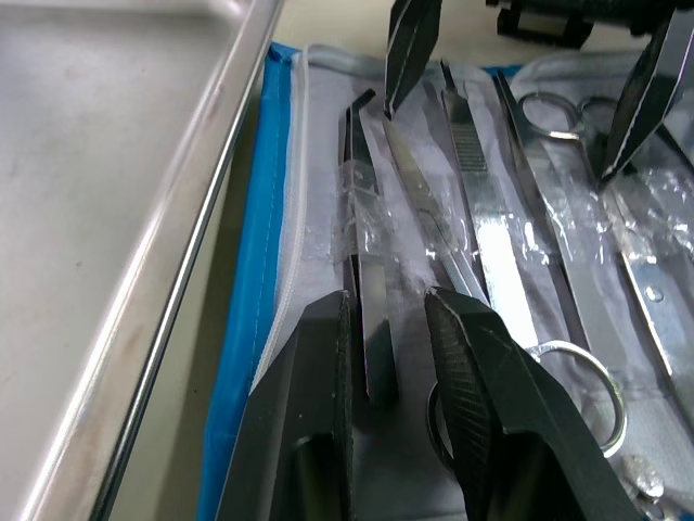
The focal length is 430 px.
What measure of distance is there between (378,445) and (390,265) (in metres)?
0.045

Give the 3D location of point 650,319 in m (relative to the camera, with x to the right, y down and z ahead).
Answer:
(0.079, 0.016, 0.111)

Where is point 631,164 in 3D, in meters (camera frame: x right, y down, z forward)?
(0.095, -0.032, 0.142)

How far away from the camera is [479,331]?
0.075 meters

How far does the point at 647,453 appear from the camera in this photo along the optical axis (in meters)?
0.093

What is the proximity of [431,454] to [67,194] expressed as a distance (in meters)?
0.148

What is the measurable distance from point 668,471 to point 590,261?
5.4cm

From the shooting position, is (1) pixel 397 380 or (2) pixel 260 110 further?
(2) pixel 260 110

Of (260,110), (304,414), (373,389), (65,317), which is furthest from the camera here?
(260,110)

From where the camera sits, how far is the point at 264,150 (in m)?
0.140

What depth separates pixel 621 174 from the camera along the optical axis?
13.9 cm

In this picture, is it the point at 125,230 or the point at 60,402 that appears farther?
the point at 125,230

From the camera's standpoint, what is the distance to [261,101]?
15.5 cm

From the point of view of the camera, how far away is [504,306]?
0.110 m

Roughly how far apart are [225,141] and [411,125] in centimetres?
6.7

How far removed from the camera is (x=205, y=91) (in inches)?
7.05

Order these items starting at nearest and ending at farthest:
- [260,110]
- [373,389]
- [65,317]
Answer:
[373,389] → [65,317] → [260,110]

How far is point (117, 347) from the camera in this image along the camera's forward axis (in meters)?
0.086

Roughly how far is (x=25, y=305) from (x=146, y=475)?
0.222ft

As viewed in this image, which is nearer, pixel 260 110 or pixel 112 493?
pixel 112 493

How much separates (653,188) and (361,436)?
0.122 metres

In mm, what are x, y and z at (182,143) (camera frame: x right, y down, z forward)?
(-63, -44, 161)

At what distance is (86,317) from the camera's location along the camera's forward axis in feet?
0.398
